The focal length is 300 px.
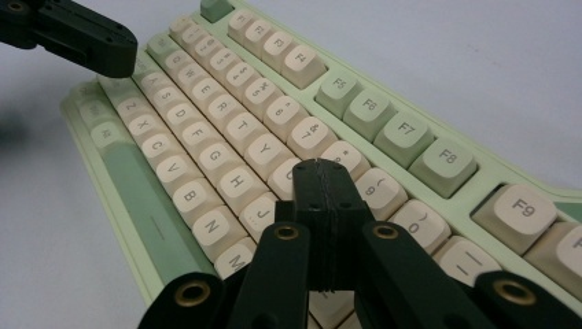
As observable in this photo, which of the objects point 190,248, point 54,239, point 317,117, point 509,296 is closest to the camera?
point 509,296

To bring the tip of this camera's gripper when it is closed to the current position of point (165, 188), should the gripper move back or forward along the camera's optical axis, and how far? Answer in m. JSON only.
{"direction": "forward", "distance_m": 0.024}

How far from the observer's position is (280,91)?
149mm

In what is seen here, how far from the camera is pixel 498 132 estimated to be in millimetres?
155

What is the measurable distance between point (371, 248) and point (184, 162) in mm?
104

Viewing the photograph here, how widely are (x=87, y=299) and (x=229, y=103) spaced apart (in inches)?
4.62

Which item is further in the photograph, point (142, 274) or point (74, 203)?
point (74, 203)

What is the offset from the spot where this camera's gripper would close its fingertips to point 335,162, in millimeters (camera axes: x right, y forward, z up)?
(9, 7, 7)

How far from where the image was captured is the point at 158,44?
0.638ft

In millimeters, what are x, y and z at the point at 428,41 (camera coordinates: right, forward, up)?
(94, 201, 83)

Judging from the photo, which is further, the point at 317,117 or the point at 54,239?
the point at 54,239

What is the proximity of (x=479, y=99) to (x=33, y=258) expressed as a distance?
10.22 inches

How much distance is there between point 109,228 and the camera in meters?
0.161

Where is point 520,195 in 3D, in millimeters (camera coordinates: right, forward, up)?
(76, 97, -10)

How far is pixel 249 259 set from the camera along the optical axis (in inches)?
4.28

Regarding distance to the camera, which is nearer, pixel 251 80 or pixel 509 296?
pixel 509 296

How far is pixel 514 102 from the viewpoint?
163mm

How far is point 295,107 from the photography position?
139 mm

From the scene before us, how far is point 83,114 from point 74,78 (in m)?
0.097

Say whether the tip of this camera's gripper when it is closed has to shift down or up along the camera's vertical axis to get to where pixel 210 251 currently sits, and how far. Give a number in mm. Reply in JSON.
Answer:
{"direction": "down", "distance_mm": 27}

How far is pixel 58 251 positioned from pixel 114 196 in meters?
0.053

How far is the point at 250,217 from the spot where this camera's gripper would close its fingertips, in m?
0.029

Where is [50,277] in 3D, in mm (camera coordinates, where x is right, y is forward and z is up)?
(-122, 151, -58)

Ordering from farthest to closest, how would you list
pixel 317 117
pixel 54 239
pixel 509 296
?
pixel 54 239, pixel 317 117, pixel 509 296

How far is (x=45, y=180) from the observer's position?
0.617 ft

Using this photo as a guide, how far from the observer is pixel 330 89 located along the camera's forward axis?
0.139 m

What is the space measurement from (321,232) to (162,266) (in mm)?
76
